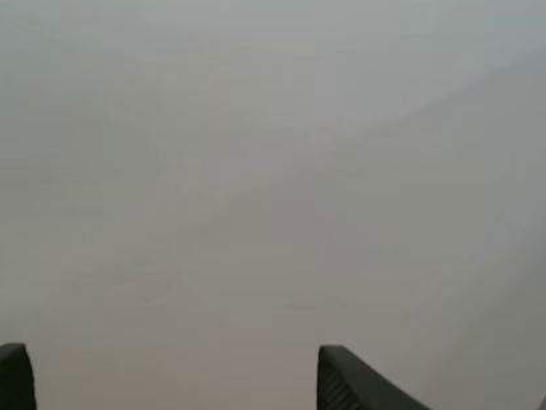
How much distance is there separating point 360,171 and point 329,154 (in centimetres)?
3.0

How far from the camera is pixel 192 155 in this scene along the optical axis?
0.403 metres

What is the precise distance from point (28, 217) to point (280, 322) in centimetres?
24.5

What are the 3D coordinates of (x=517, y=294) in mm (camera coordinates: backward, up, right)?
(-491, -84, 227)

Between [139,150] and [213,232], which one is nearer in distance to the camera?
[139,150]

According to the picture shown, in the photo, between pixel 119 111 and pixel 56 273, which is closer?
pixel 119 111

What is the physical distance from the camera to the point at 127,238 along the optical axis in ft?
1.412

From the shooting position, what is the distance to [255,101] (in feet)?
1.275

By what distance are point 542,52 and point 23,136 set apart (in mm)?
393

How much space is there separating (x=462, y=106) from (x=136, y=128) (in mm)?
249

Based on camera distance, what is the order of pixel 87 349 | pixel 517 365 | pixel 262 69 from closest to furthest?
pixel 262 69 < pixel 87 349 < pixel 517 365

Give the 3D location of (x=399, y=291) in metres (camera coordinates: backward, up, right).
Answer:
(-0.479, -0.080, 0.116)

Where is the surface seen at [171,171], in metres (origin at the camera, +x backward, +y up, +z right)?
(-0.407, 0.027, -0.082)

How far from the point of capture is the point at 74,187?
40.5 centimetres

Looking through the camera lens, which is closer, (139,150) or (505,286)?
(139,150)

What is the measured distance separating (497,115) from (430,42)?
8.2 cm

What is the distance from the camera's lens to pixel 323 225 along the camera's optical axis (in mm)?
441

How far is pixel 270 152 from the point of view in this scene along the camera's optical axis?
16.05 inches

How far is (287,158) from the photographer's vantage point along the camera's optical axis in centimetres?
41.1

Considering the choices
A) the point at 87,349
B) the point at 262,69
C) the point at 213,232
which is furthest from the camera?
the point at 87,349

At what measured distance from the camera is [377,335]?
0.500 meters

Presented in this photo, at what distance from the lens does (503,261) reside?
18.63 inches

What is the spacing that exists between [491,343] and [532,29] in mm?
295
